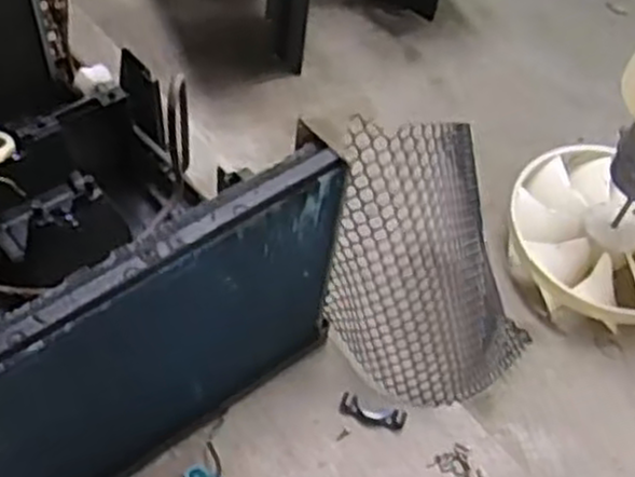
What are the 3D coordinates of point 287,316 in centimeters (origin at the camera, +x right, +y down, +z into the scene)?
(-2.8, 7.7, 81.0)

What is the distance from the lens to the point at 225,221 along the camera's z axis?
25.67 inches

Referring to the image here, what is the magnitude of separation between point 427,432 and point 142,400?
0.302 m

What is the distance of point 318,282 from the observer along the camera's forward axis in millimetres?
824

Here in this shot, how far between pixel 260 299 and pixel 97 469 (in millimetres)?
226

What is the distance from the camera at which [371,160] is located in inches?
29.09

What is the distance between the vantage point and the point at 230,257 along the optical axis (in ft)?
2.221

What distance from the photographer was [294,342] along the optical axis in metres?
0.880

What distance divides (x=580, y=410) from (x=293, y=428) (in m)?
0.388

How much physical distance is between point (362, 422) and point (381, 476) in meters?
0.060

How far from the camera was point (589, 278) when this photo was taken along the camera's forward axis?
108.7 cm

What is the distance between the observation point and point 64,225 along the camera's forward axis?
0.827 meters

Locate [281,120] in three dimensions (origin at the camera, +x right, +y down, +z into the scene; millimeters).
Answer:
(-51, -167, 1273)

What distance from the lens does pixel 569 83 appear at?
1.328 m

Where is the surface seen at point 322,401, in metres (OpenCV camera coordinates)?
(0.006, 0.177, 0.892)

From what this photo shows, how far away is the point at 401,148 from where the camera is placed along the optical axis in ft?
2.468
